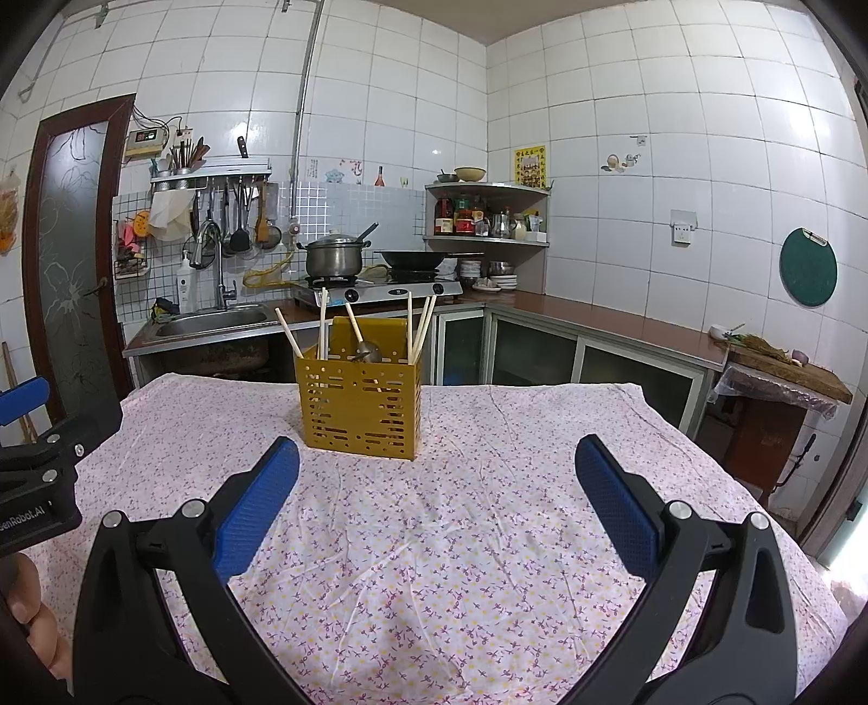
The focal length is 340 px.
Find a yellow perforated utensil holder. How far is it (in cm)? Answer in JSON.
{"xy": [359, 402], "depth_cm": 40.1}
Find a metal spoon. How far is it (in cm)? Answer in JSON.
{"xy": [370, 353], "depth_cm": 44.0}
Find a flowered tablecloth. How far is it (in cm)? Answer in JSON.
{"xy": [461, 521], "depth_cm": 31.1}
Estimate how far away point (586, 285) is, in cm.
173.6
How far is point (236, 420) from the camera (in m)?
0.46
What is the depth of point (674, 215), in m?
1.23
